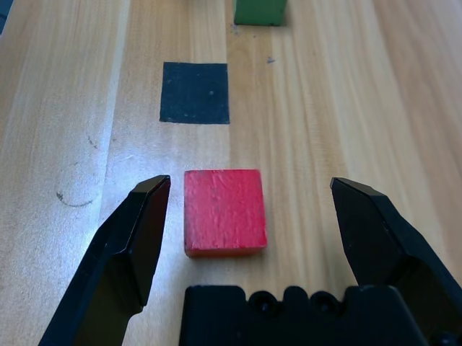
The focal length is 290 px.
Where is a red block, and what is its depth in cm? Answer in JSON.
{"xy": [225, 225], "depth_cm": 13.7}
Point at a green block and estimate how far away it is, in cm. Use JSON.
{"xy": [250, 12], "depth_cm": 23.4}
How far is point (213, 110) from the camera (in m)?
0.209
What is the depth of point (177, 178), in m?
0.186
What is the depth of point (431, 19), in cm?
26.7
